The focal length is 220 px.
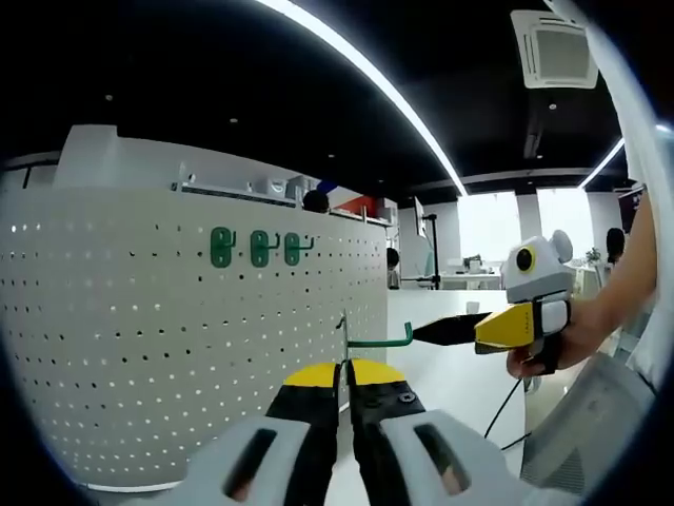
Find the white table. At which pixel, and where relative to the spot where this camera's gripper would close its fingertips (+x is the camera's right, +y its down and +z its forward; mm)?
[453,374], offset (290, 248, 333)

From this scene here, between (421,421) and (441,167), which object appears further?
(441,167)

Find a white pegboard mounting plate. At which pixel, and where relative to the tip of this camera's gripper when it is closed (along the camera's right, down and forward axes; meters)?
(158,348), offset (-0.181, 0.041, 0.031)

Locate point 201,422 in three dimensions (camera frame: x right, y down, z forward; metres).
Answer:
(-0.166, 0.197, 0.172)

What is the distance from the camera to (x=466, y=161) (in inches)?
148.67

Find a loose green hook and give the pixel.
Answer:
(381, 342)

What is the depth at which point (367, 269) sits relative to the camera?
0.444 metres

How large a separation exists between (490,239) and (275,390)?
606.5 centimetres

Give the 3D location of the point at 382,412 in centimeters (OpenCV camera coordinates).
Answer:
(1.4, 5.0, 5.9)

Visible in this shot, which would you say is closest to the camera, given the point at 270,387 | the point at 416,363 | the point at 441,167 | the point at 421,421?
the point at 421,421

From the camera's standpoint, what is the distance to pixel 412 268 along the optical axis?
17.625 feet

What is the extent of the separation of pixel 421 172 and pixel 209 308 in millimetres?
4869

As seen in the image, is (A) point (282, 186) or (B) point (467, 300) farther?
(A) point (282, 186)

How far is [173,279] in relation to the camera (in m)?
0.177

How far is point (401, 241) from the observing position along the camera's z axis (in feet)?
18.407

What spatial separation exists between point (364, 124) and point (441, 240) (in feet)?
12.896

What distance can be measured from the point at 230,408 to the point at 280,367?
9.5cm

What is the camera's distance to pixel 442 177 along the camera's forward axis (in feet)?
14.904

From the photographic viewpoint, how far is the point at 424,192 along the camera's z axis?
5310mm

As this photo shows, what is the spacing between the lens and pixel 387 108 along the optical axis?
2317mm
